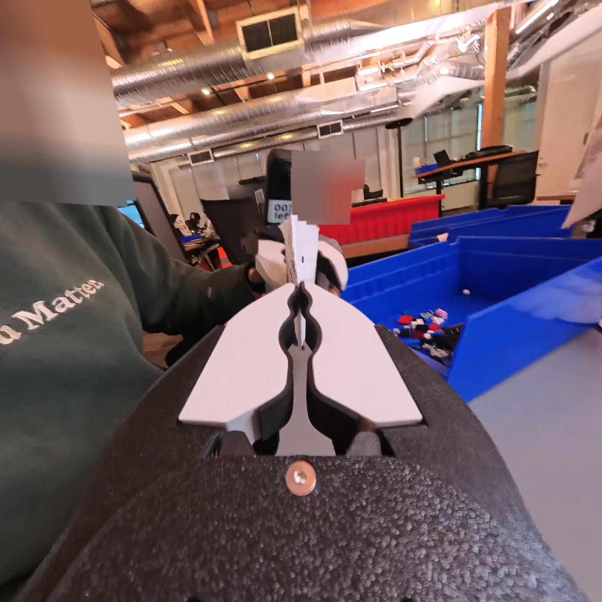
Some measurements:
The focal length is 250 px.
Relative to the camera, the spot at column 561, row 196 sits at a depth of 1.58 m.
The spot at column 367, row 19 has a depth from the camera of 2.76 m.
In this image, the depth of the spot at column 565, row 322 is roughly 0.27 m.
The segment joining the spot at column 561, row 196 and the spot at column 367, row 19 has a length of 2.85 m.
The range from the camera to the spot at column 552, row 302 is 0.24 m.
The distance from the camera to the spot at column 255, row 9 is 3.15 m.
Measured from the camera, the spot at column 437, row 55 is 3.93 m away.
